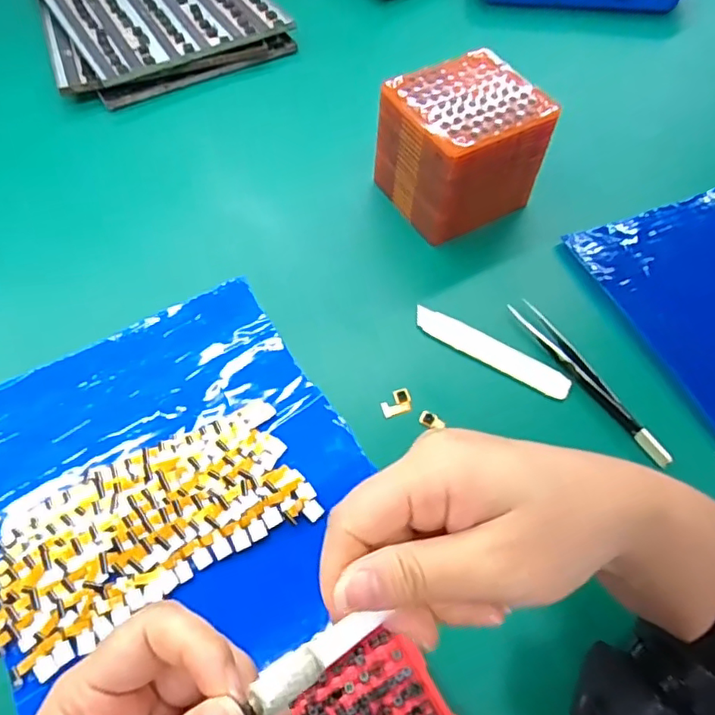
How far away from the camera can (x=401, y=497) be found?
188 millimetres

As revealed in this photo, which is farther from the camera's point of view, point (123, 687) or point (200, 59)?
point (200, 59)

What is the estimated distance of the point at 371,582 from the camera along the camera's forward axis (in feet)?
0.580

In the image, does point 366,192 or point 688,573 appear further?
point 366,192

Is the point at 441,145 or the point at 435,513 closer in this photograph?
the point at 435,513

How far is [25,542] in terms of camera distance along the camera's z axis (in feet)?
0.951

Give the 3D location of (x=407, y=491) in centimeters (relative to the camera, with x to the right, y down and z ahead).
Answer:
(1.7, 4.4, 18.7)

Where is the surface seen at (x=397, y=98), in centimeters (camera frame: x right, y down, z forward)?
(2.6, -16.8, 37.1)

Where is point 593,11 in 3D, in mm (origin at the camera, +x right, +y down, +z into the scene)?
(240, -351, 581)

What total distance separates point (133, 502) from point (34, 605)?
63 mm

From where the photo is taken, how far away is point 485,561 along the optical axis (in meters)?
0.177

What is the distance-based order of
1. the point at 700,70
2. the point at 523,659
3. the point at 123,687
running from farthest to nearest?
the point at 700,70 > the point at 523,659 > the point at 123,687

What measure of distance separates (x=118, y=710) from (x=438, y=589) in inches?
4.20

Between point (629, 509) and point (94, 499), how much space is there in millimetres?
257

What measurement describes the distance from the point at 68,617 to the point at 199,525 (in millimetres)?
71

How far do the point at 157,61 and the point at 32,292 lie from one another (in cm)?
22.4

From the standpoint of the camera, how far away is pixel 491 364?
0.355 meters

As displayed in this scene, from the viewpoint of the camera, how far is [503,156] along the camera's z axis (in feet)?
1.205

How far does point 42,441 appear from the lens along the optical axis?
1.059ft

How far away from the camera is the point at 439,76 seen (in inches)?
15.03

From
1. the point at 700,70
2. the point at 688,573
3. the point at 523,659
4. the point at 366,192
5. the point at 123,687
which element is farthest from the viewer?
the point at 700,70

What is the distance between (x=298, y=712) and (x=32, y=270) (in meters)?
0.368

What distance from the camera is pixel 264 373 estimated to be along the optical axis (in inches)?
13.59
